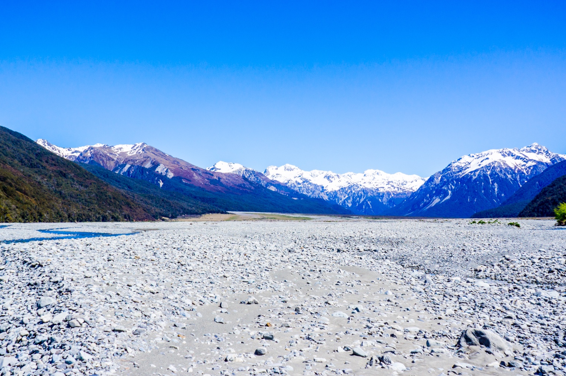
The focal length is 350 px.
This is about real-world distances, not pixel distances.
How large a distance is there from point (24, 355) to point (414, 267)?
1775cm

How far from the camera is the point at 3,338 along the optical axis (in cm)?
819

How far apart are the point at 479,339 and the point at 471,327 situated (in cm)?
136

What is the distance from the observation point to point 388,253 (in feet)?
78.7

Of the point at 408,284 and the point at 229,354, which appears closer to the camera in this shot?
the point at 229,354

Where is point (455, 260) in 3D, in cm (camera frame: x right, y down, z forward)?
(1009, 430, 2042)

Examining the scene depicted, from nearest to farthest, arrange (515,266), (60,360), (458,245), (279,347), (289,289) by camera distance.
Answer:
(60,360), (279,347), (289,289), (515,266), (458,245)

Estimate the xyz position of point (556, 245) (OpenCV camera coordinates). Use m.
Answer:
(17.67, 3.74, 22.58)

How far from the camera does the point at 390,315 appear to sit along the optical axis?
11115 mm

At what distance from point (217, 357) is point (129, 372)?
190 cm

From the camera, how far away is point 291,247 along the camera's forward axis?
26773 mm

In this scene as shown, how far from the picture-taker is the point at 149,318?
10.1 meters

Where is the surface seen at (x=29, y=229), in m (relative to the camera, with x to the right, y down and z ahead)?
(-36.17, 5.99, 48.92)

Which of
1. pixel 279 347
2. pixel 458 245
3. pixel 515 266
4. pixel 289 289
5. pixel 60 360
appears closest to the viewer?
pixel 60 360

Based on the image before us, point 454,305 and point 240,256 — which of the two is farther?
point 240,256

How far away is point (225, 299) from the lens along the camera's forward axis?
12519 mm

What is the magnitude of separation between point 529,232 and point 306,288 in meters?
31.6

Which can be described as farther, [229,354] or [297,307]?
[297,307]

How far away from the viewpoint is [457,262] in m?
19.8

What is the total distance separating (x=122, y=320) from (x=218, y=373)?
4028mm

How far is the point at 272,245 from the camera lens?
27.8 meters

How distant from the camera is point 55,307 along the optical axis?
10.0 m

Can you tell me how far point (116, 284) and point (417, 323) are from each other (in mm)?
10643
